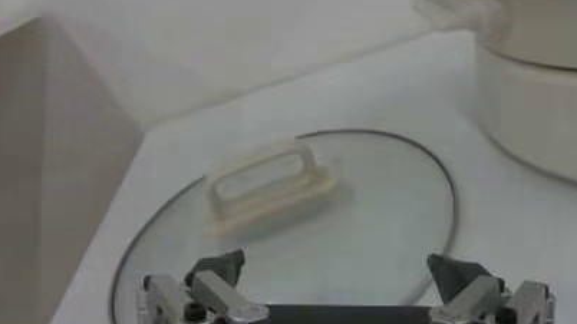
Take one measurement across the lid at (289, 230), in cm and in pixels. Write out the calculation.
Physical size: about 27.9 cm
Edges: (122, 260), (456, 201)
Apparent size = sqrt((456 - 122)^2 + (260 - 201)^2) = 339 px
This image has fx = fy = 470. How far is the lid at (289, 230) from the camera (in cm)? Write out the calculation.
Depth = focal length * physical size / apparent size = 470 * 27.9 / 339 = 38.7 cm
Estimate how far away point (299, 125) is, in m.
0.53
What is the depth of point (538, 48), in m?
0.28
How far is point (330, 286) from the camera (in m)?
0.31
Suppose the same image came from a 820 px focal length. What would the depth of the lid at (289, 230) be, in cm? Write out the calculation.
Depth = focal length * physical size / apparent size = 820 * 27.9 / 339 = 67.5 cm
